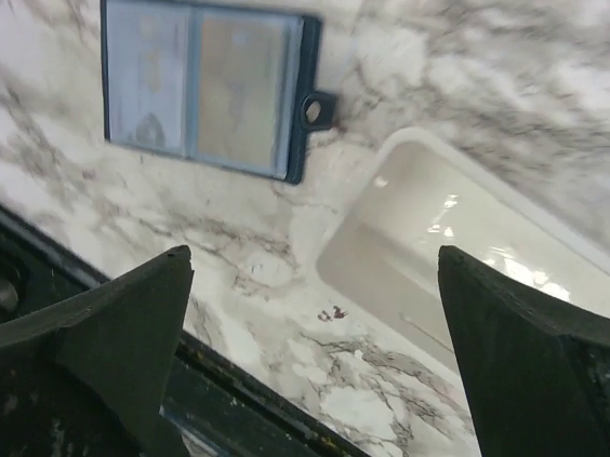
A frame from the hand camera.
Q: How far should I advance the hand so its fingertips are level with the card holder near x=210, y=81? Reply in plain English.
A: Looks like 0.147 meters.
Q: Where is the card holder left-right relative to the gripper fingers, and how far? Reply in plain English.
A: I'd say 0.068 meters to the left.
